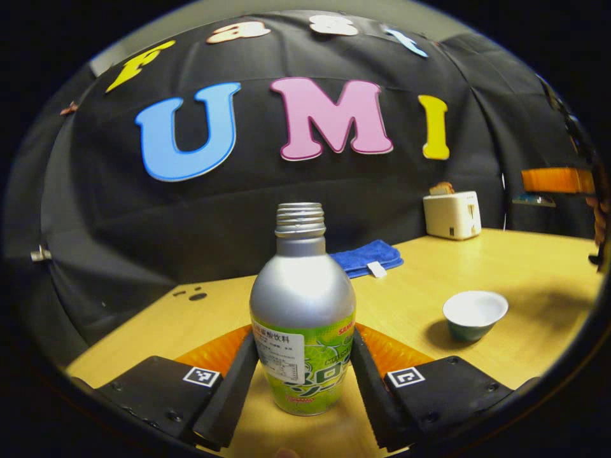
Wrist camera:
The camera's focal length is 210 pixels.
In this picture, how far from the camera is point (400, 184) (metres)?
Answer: Approximately 0.593 meters.
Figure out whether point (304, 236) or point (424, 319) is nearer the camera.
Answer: Point (304, 236).
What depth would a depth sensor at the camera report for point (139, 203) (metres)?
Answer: Approximately 0.442 meters.
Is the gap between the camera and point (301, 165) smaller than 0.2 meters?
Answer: No.
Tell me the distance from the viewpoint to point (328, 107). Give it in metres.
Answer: Approximately 0.483 meters.
